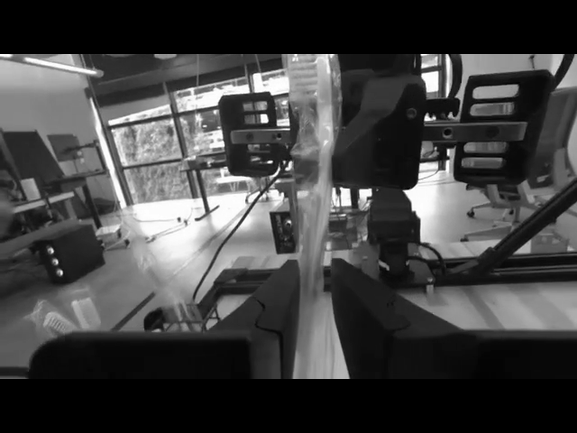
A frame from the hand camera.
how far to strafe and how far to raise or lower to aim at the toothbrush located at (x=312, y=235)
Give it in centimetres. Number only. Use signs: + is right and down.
-0.2, -1.3
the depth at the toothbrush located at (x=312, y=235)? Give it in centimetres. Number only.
10.8
